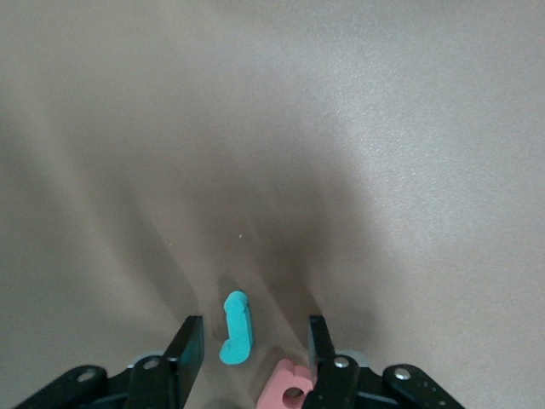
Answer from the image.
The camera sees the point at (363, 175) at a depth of 14.2 cm.
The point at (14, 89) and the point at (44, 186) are 4.6 cm apart.
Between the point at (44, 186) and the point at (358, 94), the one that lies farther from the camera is the point at (44, 186).
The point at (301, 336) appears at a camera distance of 15.7 cm.
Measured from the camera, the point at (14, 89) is 15.2 cm away.
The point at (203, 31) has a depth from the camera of 14.0 cm.
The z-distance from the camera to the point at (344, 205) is 14.5 cm.
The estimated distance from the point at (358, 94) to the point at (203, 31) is 7.1 cm.
